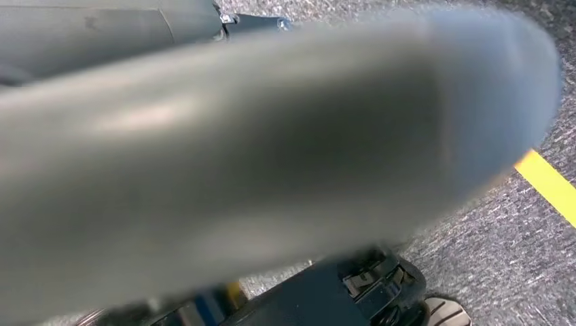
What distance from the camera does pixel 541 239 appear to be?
44.5 cm

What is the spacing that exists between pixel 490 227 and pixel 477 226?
1.7 centimetres

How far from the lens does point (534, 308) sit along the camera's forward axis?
441mm

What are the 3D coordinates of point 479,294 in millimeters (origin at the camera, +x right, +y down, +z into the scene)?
(305, 213, 462)

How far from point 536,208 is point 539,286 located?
0.12 m

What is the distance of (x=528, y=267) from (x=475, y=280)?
0.08 meters

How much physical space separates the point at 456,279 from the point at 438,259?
4.0 cm

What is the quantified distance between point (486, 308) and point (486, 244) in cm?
9.9

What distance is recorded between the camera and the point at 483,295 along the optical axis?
46.0 centimetres

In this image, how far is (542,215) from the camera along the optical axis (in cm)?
44.8

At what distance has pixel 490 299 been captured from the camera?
458 millimetres

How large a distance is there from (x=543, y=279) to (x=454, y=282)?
12.1 cm

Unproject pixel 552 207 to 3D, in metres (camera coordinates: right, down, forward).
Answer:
(0.406, 0.072, 0.446)

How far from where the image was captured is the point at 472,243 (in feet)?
1.55

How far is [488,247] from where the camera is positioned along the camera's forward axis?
46.5cm

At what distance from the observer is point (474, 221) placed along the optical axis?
18.63 inches

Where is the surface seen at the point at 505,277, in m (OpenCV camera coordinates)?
(0.340, 0.183, 0.454)

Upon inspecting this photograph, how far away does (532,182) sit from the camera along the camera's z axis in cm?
45.5
